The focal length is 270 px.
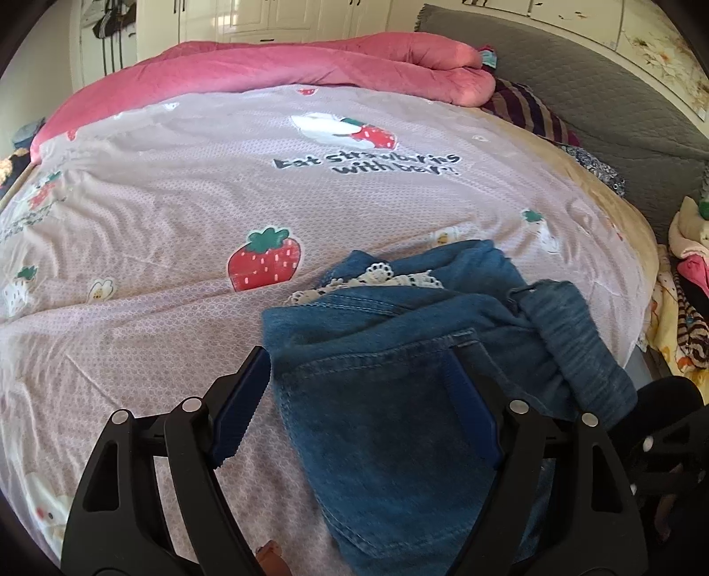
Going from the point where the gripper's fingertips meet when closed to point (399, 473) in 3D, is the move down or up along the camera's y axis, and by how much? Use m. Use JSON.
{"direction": "down", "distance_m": 0.038}

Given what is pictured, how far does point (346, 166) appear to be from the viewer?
29.2cm

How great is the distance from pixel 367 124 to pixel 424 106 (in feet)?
0.804

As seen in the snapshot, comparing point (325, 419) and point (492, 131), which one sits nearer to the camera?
point (325, 419)

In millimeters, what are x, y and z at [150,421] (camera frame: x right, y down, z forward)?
(-65, 45, 61)

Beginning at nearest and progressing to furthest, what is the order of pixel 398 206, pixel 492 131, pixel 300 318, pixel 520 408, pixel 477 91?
pixel 520 408 < pixel 300 318 < pixel 398 206 < pixel 492 131 < pixel 477 91

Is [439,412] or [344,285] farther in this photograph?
[344,285]

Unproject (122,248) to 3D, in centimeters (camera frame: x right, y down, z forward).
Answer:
(-20.8, -3.1, 17.9)

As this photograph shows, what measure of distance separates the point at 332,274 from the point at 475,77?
3.682 feet

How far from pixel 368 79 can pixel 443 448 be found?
75.3cm

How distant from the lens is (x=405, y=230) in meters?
0.235

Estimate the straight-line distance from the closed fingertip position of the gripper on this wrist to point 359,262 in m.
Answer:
0.064

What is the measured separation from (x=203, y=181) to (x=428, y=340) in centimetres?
26.7

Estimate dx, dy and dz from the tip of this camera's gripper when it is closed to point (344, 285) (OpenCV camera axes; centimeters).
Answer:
(-0.5, -3.4, 3.1)

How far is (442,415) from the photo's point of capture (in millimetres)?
98

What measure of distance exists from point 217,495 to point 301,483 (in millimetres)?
83

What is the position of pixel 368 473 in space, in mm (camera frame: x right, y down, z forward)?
(6, 72, 84)

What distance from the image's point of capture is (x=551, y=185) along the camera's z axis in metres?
0.364

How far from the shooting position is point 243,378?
8.5cm

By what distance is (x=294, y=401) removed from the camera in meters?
0.102

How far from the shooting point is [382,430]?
9.5 cm

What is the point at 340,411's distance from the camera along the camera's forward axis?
99 mm

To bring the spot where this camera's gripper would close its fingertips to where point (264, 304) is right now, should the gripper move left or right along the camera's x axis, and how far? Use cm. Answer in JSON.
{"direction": "left", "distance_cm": 5.7}

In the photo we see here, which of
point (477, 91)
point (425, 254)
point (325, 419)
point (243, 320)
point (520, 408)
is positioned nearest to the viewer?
point (520, 408)

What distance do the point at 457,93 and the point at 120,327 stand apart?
1.047m

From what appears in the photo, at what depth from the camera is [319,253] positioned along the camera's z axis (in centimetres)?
20.7

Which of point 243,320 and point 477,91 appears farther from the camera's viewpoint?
point 477,91
